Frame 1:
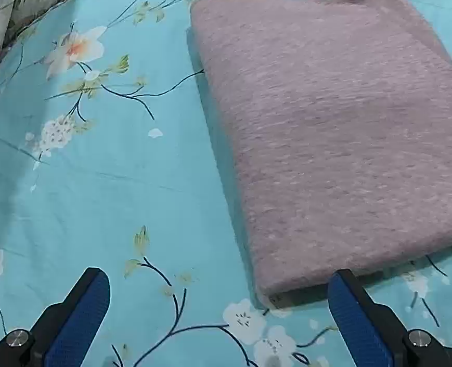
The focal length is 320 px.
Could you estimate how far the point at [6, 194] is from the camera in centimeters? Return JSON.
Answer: {"estimate_cm": 27.1}
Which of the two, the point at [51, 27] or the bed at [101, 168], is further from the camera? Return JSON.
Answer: {"estimate": "point at [51, 27]"}
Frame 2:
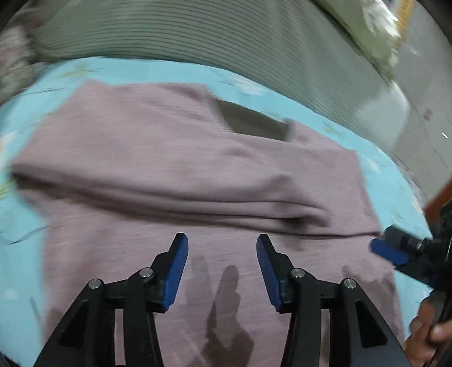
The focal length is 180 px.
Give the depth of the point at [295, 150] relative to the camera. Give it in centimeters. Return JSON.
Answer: {"estimate_cm": 23.7}
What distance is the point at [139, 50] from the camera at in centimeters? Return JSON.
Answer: {"estimate_cm": 30.4}
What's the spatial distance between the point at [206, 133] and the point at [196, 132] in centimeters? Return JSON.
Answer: {"estimate_cm": 1.0}
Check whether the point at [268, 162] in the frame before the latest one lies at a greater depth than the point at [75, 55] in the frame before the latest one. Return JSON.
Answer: {"estimate": false}
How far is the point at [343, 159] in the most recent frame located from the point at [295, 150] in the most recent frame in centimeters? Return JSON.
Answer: {"estimate_cm": 12.5}
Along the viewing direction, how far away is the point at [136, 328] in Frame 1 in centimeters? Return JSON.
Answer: {"estimate_cm": 19.5}
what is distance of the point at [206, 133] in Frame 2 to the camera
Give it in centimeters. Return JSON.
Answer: {"estimate_cm": 19.1}
